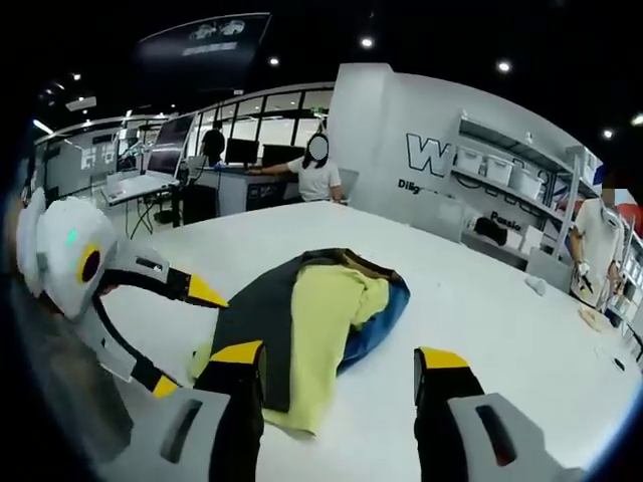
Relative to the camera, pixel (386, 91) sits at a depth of 2.1 m.
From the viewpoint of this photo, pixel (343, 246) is 0.6 m away.
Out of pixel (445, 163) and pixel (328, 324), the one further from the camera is pixel (445, 163).
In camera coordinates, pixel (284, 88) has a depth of 3.2 m.
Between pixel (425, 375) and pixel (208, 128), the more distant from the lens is pixel (208, 128).
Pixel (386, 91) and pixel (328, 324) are 2.9 m apart.
